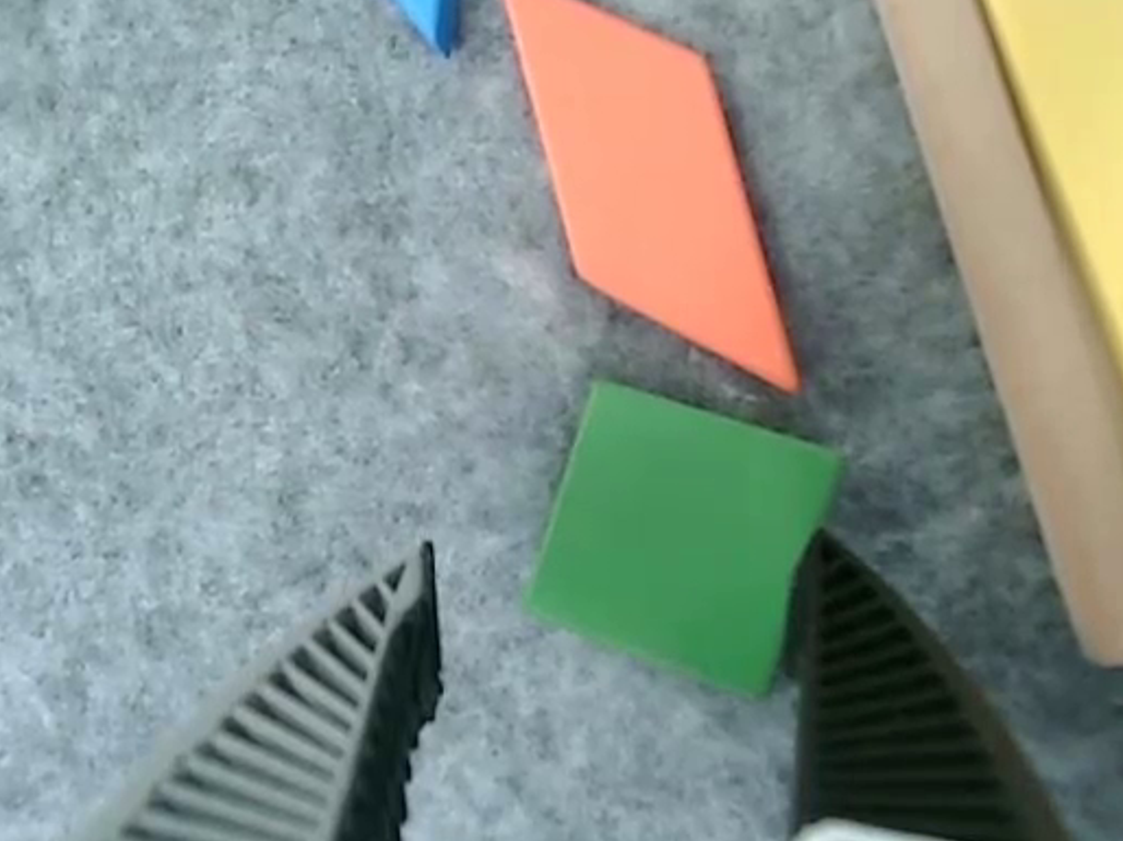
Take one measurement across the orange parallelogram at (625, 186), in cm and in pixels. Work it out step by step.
Actual span ≈ 2.5 cm
Edge pixels: (559, 205), (736, 155)
Span in the image = √((736 - 559)² + (205 - 155)²) = 184 px
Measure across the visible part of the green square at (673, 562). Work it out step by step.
Actual span ≈ 3.5 cm
Edge pixels: (643, 656), (721, 417)
Span in the image = √((721 - 643)² + (656 - 417)²) = 251 px
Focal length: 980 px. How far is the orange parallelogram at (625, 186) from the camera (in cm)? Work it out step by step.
Distance = focal length · actual span / span in the image = 980 · 2.5 / 184 = 13.3 cm
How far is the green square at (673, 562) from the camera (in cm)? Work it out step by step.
Distance = focal length · actual span / span in the image = 980 · 3.5 / 251 = 13.7 cm
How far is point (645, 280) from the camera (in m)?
0.138
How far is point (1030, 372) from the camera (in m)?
0.125
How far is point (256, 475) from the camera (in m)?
0.163
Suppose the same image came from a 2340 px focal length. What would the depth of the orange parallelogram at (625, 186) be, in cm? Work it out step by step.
Distance = focal length · actual span / span in the image = 2340 · 2.5 / 184 = 31.8 cm
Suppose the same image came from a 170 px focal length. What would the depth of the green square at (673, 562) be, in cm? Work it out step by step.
Distance = focal length · actual span / span in the image = 170 · 3.5 / 251 = 2.4 cm
